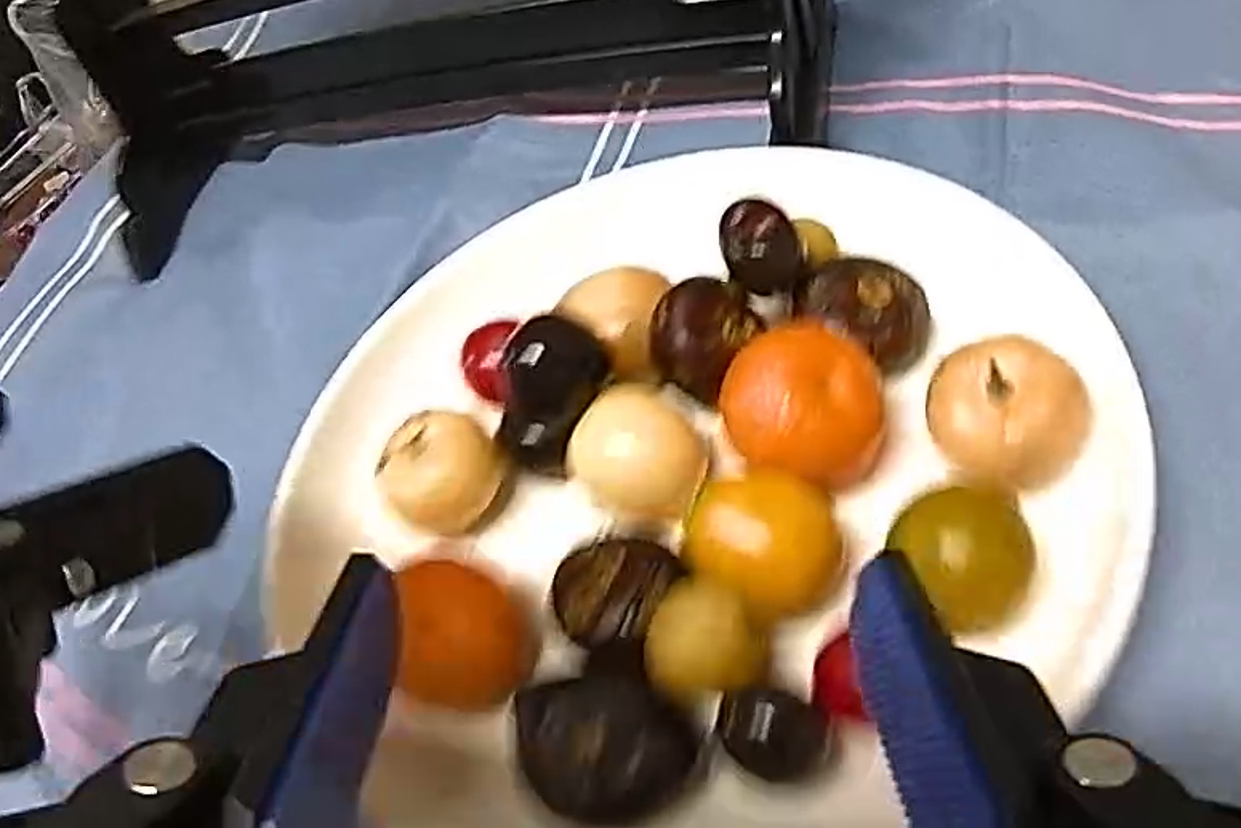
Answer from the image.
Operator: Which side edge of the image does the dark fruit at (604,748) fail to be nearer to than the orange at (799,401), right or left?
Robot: Right.
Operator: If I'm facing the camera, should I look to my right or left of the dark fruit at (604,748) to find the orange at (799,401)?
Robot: Left.
